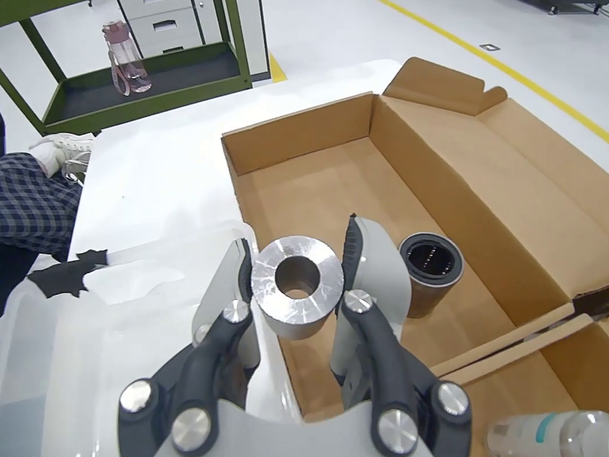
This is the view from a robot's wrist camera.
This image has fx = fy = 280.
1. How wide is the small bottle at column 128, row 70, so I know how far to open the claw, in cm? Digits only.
9.8
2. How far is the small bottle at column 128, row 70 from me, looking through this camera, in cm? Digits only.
91.8
